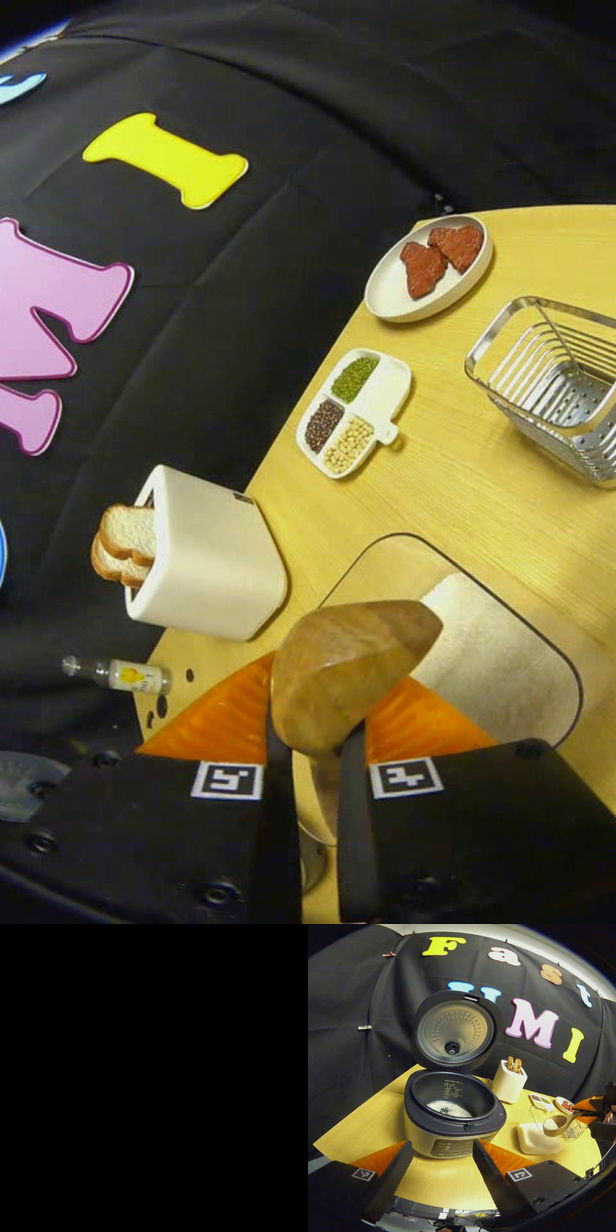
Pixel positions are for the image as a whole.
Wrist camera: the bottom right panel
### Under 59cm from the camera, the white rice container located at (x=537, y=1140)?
yes

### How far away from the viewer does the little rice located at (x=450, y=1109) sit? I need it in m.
about 0.410m

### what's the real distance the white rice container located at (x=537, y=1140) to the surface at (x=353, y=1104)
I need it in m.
about 1.112m

